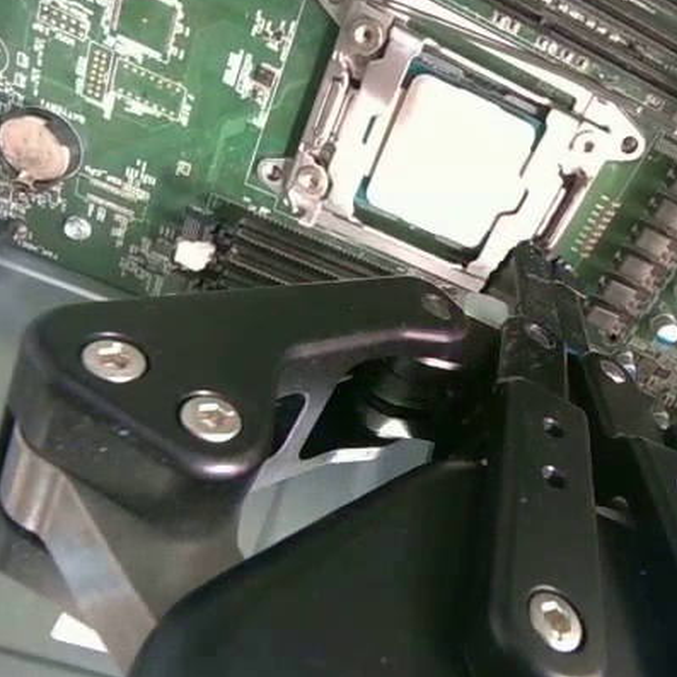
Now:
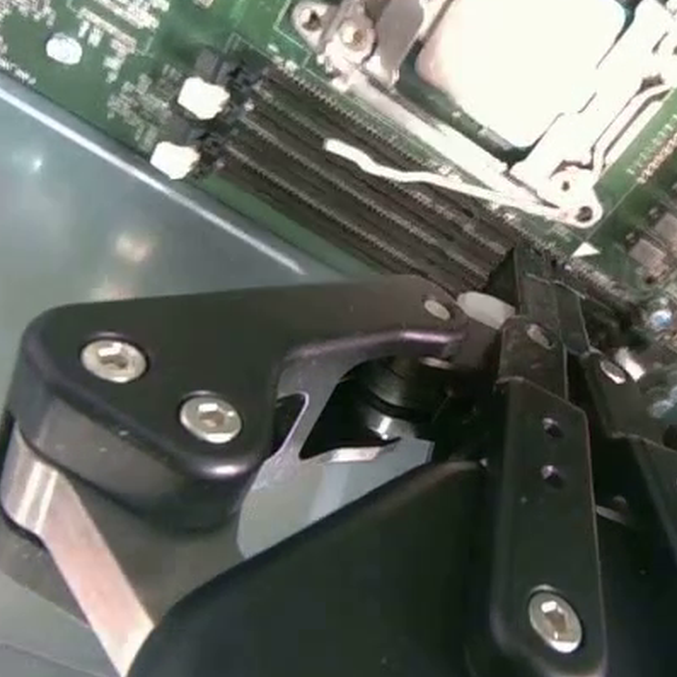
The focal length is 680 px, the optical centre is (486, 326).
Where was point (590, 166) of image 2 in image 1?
hidden
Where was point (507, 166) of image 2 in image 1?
[463, 265]
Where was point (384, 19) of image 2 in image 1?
[333, 164]
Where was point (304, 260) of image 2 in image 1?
hidden
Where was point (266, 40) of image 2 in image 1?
[240, 193]
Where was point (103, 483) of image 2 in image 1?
on the gripper
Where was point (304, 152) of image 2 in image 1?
[286, 278]
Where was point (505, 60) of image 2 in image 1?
[442, 180]
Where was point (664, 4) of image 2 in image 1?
[570, 110]
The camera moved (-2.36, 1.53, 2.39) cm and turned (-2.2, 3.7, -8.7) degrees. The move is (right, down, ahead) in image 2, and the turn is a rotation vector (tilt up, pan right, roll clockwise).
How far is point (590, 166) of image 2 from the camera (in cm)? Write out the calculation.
In image 1: hidden, so can't triangulate
Depth by eye ~ 19.4 cm
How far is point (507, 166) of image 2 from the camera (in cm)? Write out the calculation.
In image 1: (463, 265)
Lens distortion: small
Without the rotation = (463, 265) rotated by (2.2, -3.7, 8.7) degrees = (430, 232)
Parallax in x = 430 - 507 = -77 px
Pixels from centre = 430 - 486 = -56 px
Depth = (focal length * move right - pixels from centre * move ahead) / parallax = (680 * (-2.36) - (-56) * 2.39) / (-77) = (-1604.8 - (-133.84)) / (-77) = -1470.96 / (-77) = 19.1 cm
